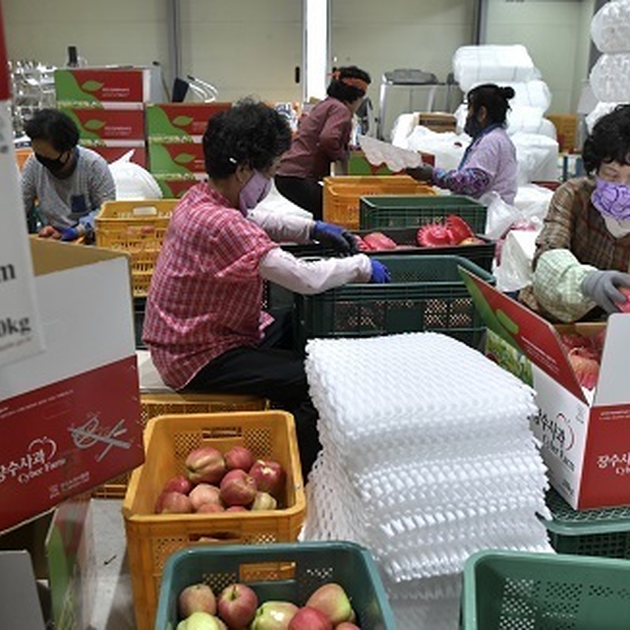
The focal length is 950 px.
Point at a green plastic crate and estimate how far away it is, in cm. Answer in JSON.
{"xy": [397, 302], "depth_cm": 210.4}
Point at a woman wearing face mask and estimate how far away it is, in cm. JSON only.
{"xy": [232, 275], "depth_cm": 207.2}
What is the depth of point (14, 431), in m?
1.51
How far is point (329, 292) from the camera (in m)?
2.09
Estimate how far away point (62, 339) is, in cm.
153.9
